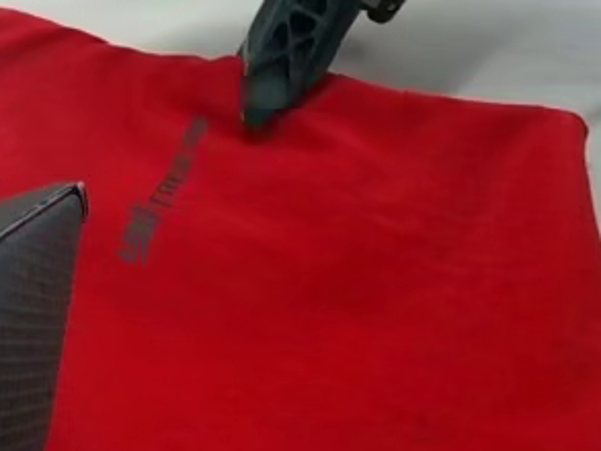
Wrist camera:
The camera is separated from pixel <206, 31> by 33 centimeters.
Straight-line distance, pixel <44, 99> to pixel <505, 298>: 17 centimeters.
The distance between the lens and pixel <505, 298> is 22 centimeters.
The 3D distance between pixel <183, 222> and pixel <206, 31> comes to 13 centimeters.
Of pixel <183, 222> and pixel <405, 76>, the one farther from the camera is pixel <405, 76>.
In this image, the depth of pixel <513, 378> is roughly 20 centimeters.
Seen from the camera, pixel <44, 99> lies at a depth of 28 centimeters.
